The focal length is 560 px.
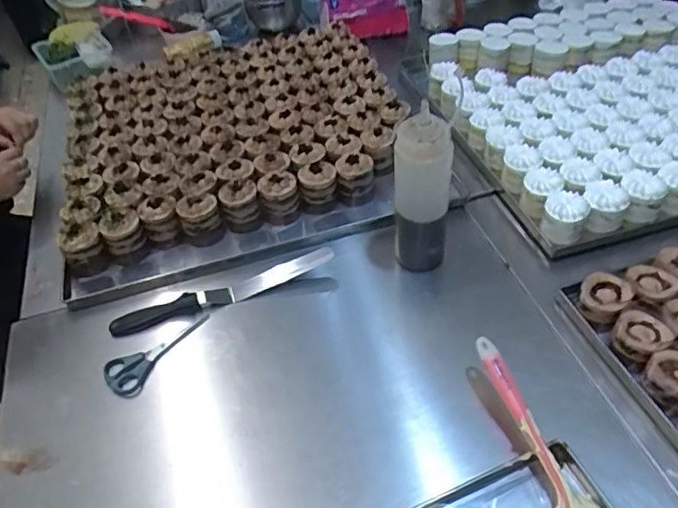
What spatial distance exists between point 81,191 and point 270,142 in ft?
1.01

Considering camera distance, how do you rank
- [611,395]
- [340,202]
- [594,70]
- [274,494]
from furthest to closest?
[594,70] → [340,202] → [611,395] → [274,494]

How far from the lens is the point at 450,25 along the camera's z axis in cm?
128.1

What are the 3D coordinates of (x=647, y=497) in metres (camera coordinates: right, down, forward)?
(0.309, 0.244, 0.563)

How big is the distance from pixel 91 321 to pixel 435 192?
0.50 metres

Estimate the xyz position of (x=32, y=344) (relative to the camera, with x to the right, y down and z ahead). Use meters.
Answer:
(-0.415, 0.123, 0.760)

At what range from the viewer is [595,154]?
2.704 feet

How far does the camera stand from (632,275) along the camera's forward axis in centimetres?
69.6

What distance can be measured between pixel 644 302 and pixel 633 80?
0.48 meters

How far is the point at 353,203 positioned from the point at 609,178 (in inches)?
14.62

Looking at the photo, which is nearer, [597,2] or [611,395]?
[611,395]

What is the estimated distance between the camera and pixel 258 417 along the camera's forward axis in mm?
657

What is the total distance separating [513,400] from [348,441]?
7.30 inches

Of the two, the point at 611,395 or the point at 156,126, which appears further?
the point at 156,126

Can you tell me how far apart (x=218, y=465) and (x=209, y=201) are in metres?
0.38

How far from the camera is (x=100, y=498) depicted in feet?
1.96

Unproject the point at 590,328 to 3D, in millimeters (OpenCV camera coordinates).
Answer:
(313, 92, 699)

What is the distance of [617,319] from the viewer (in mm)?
660

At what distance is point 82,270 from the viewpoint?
821 mm

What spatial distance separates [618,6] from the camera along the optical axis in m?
1.15

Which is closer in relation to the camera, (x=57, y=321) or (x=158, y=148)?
(x=57, y=321)

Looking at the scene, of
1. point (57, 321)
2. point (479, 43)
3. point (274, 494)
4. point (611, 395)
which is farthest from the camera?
point (479, 43)

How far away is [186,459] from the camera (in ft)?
2.04
